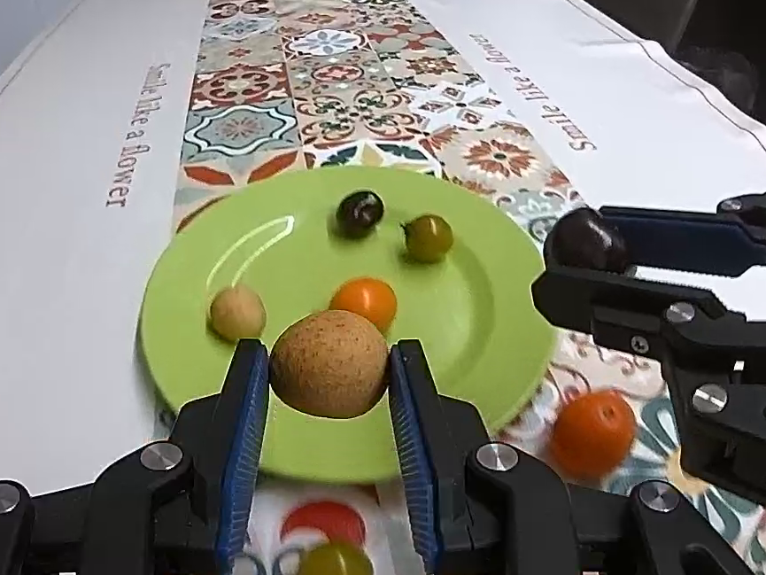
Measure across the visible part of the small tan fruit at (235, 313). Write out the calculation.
Real size ≈ 3.0 cm
Edges: (207, 321), (263, 307)
Apparent size = √((263 − 207)² + (321 − 307)²) = 58 px
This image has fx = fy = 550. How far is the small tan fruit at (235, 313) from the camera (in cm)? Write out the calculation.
Distance from the camera = focal length × real size ÷ apparent size = 550 × 3.0 ÷ 58 = 28.4 cm
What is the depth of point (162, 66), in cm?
60.2
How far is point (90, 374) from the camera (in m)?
0.270
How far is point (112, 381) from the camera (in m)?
0.268
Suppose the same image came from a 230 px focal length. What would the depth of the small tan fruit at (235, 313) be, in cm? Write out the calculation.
Distance from the camera = focal length × real size ÷ apparent size = 230 × 3.0 ÷ 58 = 11.9 cm
